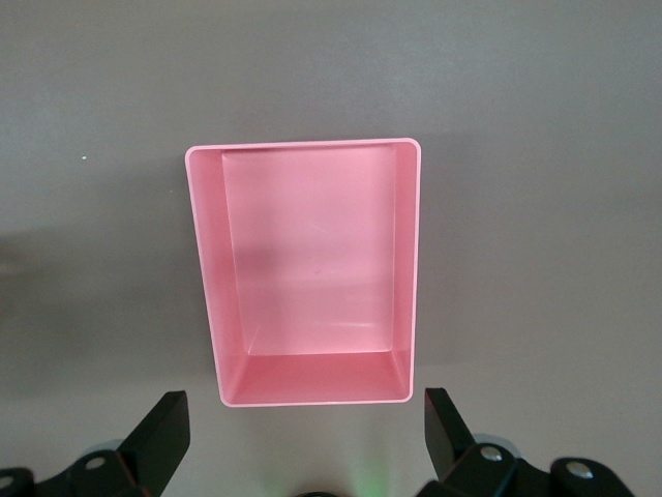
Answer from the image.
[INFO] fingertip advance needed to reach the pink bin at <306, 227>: 15 inches
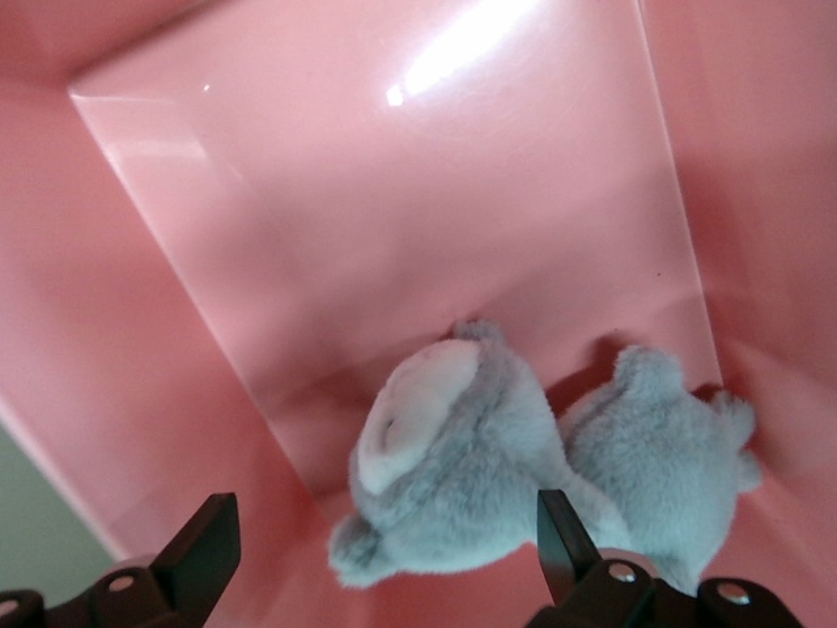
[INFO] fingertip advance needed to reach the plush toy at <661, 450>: 1 inch
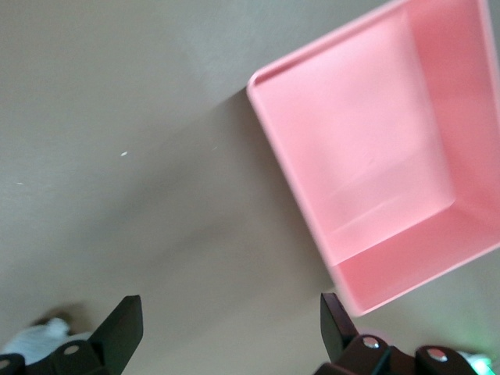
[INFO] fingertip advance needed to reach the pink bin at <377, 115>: 10 inches
